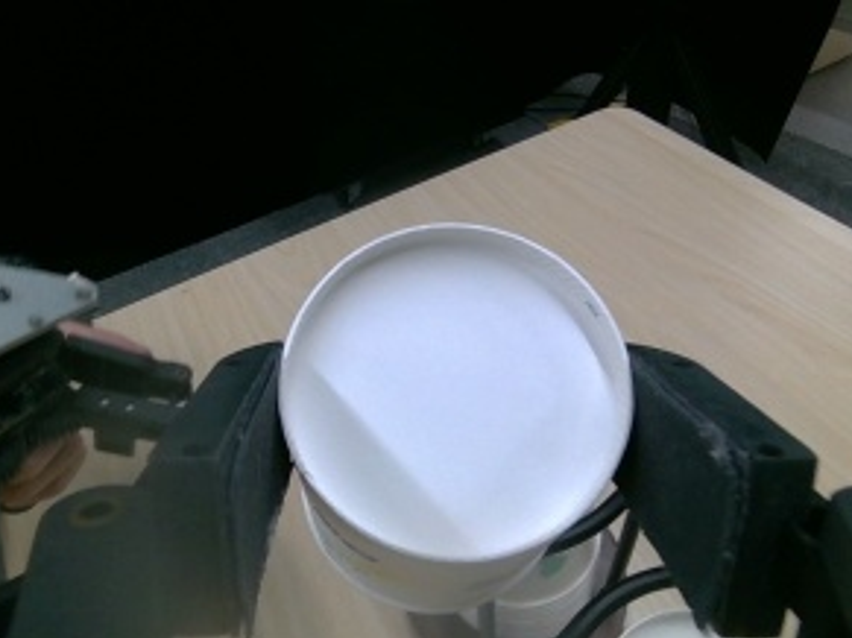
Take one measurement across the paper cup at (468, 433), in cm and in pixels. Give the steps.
Physical size ≈ 4.7 cm
Edge pixels: (319, 283), (563, 528)
Size in pixels = √((563 − 319)² + (528 − 283)²) = 346 px
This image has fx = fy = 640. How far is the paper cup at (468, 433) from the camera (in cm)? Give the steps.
Distance from the camera = focal length × physical size ÷ size in pixels = 640 × 4.7 ÷ 346 = 8.7 cm
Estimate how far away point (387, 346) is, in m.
0.092
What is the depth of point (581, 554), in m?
0.247
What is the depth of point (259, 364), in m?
0.092
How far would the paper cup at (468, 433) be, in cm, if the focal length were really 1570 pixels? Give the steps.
Distance from the camera = focal length × physical size ÷ size in pixels = 1570 × 4.7 ÷ 346 = 21.3 cm
